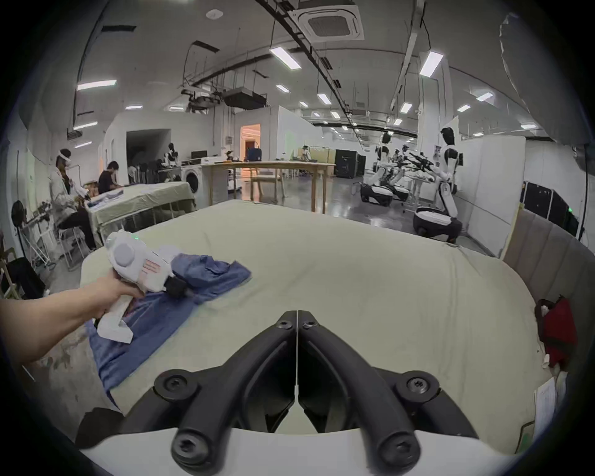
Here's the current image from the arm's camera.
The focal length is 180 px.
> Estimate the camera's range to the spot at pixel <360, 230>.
33.1 inches
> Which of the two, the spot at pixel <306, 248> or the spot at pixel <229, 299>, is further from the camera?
the spot at pixel <306, 248>
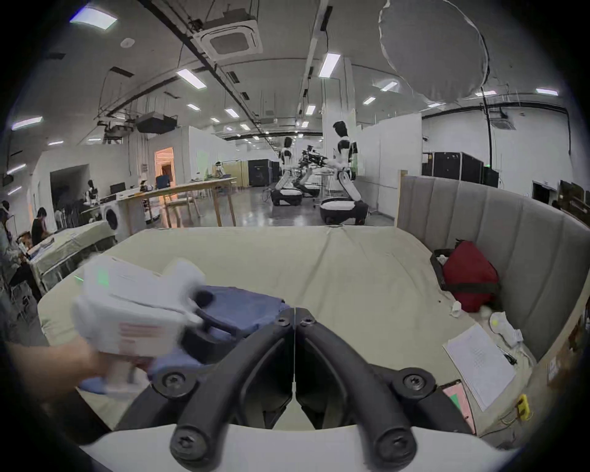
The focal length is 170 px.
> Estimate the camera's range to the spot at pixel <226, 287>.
19.4 inches
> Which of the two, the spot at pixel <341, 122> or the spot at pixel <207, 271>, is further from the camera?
the spot at pixel <341, 122>
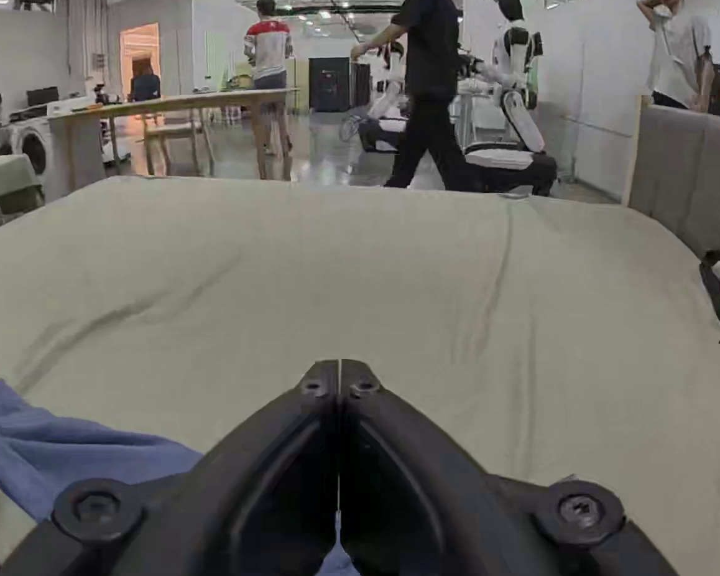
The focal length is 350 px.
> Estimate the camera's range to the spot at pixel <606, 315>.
19.4 inches
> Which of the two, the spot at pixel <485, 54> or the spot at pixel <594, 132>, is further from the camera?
the spot at pixel <485, 54>
